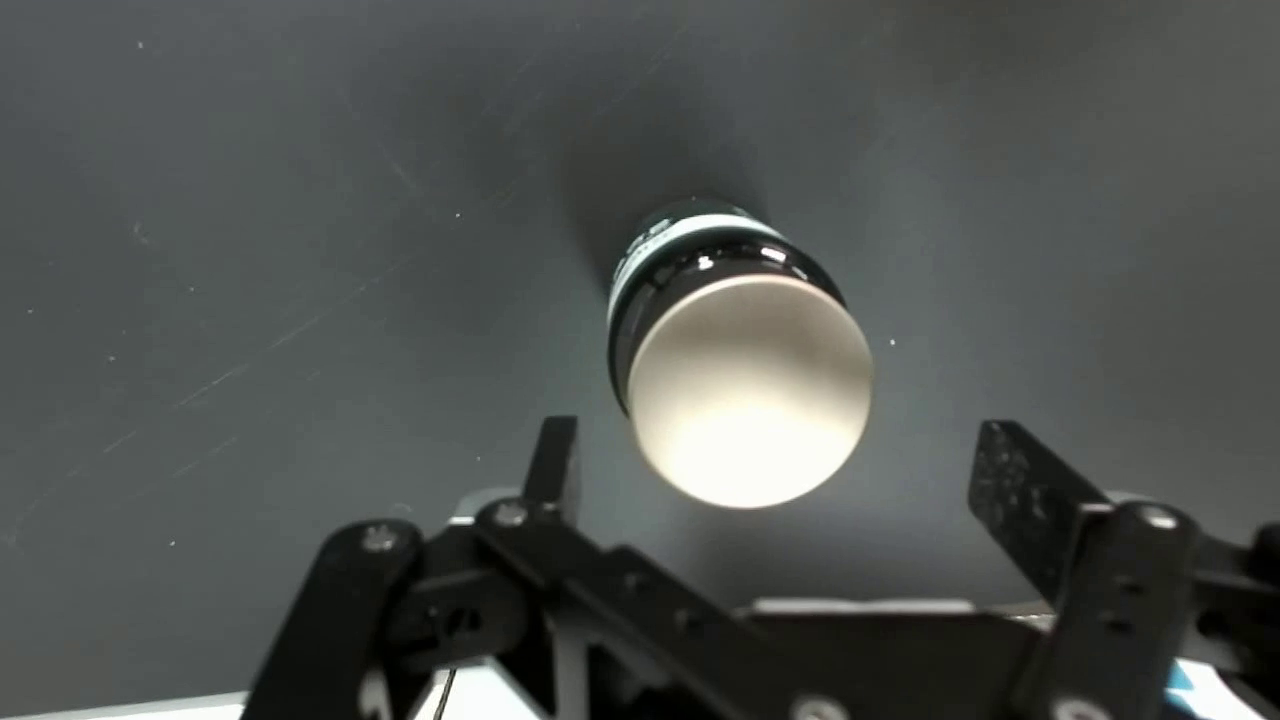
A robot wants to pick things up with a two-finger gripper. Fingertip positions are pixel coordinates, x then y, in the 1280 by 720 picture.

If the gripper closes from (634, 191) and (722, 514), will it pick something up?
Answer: Yes

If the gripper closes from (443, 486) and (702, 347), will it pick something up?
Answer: No

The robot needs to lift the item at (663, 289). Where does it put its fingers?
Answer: [[590, 410], [873, 280]]

